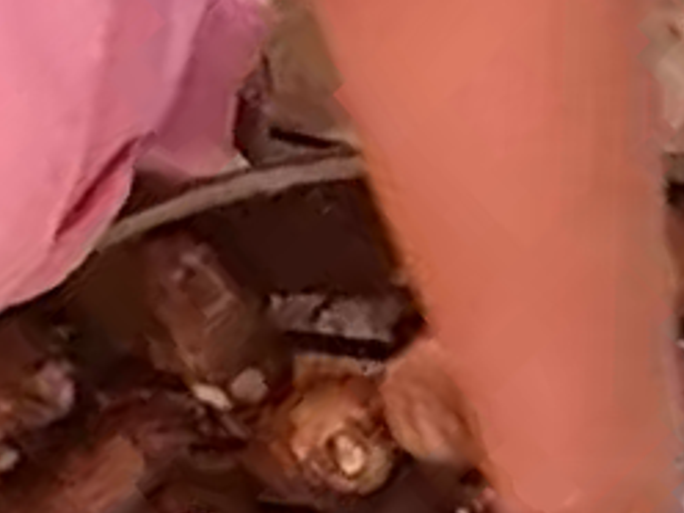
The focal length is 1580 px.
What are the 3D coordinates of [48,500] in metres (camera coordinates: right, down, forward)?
(-0.096, 0.080, 0.514)

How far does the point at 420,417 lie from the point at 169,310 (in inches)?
4.03

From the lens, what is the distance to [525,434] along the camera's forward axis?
0.409m

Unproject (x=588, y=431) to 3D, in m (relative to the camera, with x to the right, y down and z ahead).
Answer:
(0.062, 0.044, 0.401)

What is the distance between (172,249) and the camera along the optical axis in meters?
0.527

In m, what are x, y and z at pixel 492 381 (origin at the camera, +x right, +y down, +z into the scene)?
(0.039, 0.033, 0.415)

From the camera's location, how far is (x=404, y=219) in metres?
0.423

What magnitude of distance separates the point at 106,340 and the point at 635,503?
21.5 cm

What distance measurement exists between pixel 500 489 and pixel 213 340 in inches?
5.54

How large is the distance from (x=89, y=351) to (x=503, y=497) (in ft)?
0.612

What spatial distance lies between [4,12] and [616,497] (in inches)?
7.72

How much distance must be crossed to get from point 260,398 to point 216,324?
29mm

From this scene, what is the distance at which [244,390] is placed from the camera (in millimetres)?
518

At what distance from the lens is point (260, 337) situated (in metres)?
0.524

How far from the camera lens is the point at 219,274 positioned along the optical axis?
0.527 m

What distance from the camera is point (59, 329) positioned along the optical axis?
21.13 inches

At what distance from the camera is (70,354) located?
1.743 ft

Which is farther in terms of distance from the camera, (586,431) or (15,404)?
(15,404)

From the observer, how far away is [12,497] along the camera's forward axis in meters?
0.517
